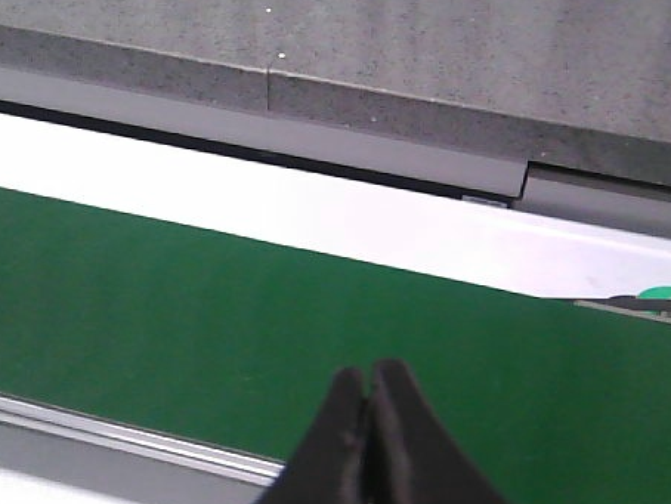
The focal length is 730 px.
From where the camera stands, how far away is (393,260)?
0.56m

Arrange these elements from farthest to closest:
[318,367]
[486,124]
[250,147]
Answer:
[250,147], [486,124], [318,367]

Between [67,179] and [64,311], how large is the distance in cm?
23.0

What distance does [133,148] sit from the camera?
651 millimetres

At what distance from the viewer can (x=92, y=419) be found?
368 millimetres

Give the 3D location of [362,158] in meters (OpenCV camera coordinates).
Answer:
(0.024, -0.081, 0.631)

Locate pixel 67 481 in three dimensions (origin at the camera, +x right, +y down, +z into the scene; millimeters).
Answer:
(-148, 126, 418)

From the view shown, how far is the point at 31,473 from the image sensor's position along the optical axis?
0.42 meters

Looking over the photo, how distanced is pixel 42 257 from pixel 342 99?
0.26 m

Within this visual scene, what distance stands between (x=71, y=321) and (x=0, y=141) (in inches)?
12.00

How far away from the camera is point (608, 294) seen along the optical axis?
1.781 ft

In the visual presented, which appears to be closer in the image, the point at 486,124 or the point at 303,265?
the point at 303,265

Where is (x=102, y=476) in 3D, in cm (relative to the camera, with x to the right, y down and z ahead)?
(-13.0, 12.5, 42.1)

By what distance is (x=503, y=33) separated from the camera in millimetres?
656

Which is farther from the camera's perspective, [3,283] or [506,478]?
[3,283]

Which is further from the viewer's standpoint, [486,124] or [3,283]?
[486,124]

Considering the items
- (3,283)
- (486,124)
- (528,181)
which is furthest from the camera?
(528,181)

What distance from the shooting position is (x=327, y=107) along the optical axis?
1.929 ft

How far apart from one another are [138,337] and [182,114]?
0.958 feet

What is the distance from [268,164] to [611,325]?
1.124ft

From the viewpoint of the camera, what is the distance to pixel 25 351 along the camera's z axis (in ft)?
1.29

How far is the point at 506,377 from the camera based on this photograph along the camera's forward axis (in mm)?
394

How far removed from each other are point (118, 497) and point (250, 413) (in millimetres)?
101
